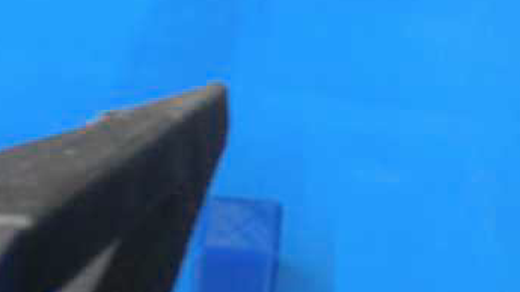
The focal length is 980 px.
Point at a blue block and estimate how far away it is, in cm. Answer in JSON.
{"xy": [237, 255], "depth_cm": 46.5}
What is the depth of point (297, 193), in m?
0.548
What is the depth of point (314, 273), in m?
0.504
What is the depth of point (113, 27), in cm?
63.8
